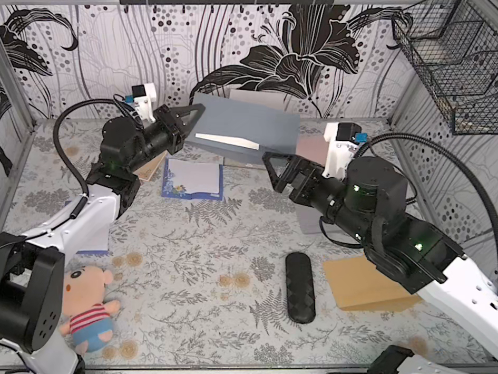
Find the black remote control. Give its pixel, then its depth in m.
(298, 264), 0.907 m
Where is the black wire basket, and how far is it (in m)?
(471, 59), 0.912 m
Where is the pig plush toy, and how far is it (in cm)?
(88, 325), 78.1 cm
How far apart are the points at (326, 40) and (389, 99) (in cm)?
32.3
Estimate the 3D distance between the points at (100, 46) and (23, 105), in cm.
33.0
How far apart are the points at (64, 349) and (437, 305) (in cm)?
54.3
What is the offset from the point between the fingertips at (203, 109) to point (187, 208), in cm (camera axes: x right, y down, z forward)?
-3.4, 23.3, 25.3
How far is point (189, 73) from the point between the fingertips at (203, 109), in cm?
39.5
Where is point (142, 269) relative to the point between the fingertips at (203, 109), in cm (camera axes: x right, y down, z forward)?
-14.3, 36.6, 14.9
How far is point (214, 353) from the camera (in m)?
0.805
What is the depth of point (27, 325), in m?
0.455
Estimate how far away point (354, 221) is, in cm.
53.4
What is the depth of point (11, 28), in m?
1.018
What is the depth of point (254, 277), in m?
0.911
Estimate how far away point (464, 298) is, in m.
0.442
